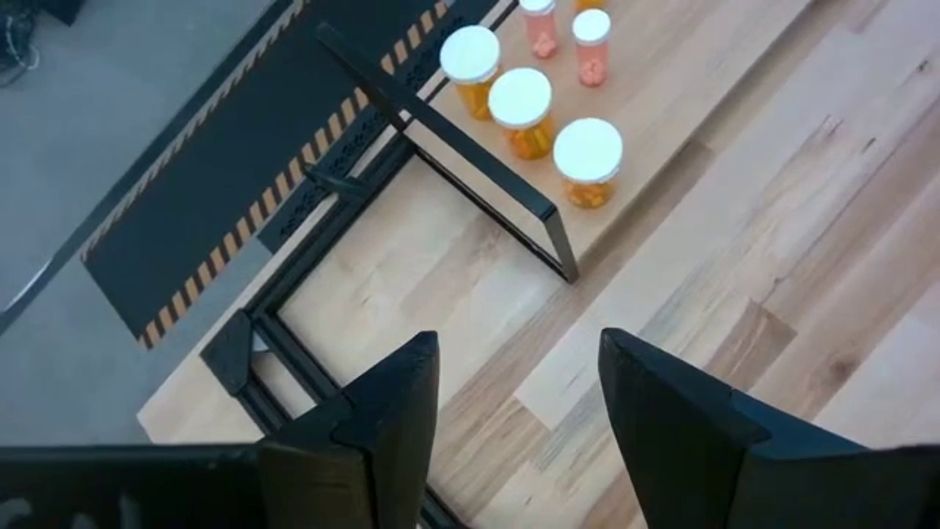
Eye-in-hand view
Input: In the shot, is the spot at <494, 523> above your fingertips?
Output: No.
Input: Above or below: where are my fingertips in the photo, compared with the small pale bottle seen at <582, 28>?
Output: Below.
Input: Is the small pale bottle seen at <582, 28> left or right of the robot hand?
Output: Right.
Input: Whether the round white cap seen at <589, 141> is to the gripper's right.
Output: Yes.
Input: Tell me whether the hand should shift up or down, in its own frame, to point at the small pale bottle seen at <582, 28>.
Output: Up.
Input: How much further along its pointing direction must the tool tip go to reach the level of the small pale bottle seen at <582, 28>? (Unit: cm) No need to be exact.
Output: About 28 cm.
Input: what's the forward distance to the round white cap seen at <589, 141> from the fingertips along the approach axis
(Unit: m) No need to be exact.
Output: About 0.23 m.
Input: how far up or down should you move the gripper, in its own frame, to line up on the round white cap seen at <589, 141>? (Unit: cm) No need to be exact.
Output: 3 cm up.
